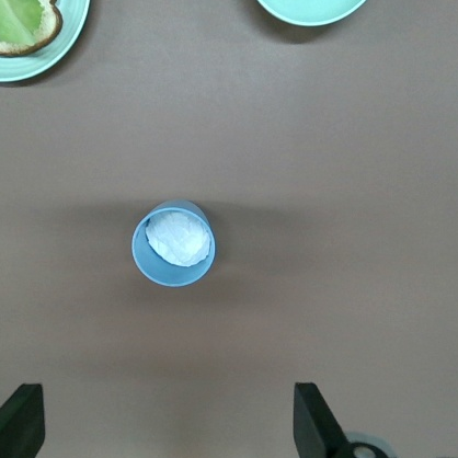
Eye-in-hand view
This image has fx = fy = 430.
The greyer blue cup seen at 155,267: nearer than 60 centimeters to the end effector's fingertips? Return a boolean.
true
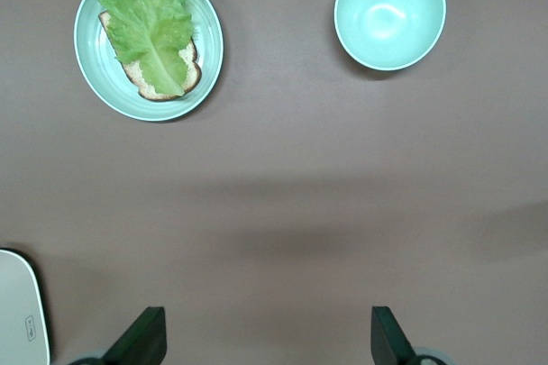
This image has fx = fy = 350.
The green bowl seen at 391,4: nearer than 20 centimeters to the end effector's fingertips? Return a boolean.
false
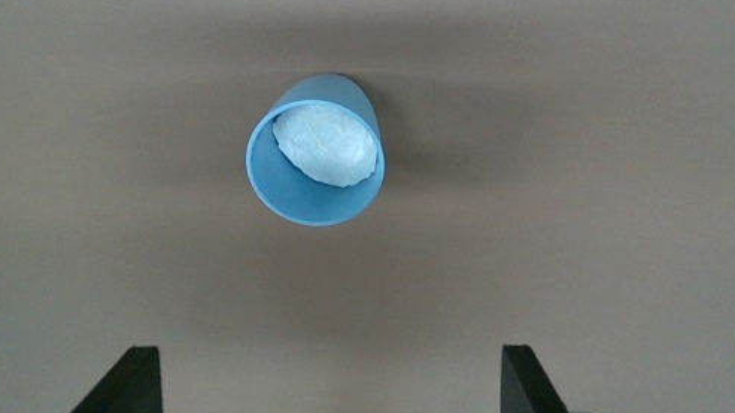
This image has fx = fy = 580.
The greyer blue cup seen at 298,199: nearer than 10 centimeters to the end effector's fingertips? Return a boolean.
false
